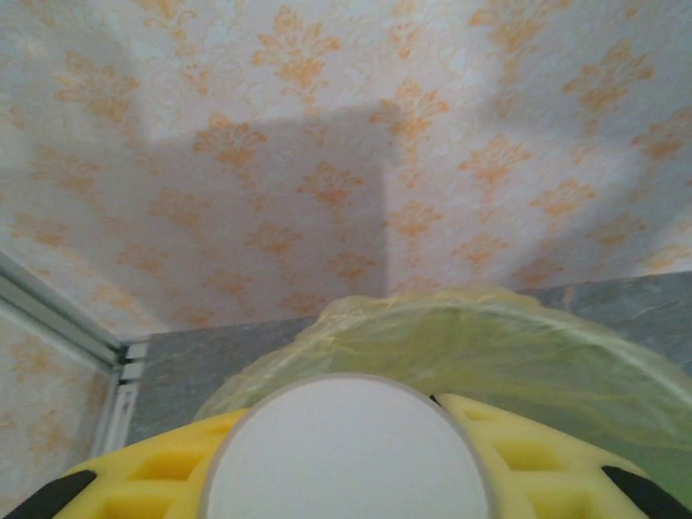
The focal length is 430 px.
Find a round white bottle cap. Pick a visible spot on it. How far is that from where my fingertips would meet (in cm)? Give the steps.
Where the fingertips would meet: at (346, 417), depth ~ 9.4 cm
Round white bottle cap: at (337, 446), depth ~ 5.9 cm
Forward = object depth - fingertip depth = 5.9 - 9.4 = -3.5 cm
Right of the fingertips ~ -0.2 cm
Down from the fingertips ~ -0.9 cm
Straight-line distance = sqrt(forward**2 + right**2 + down**2) = sqrt((-3.5)**2 + (-0.2)**2 + (-0.9)**2) = 3.6 cm
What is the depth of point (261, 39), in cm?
27.2
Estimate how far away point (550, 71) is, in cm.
29.7
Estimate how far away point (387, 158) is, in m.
0.355
